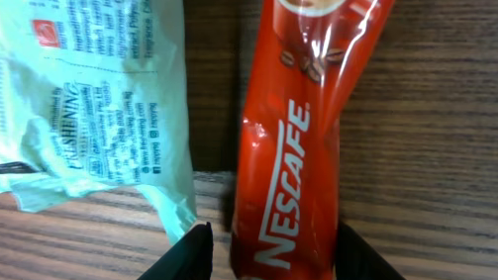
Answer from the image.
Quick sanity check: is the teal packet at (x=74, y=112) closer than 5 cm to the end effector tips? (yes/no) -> No
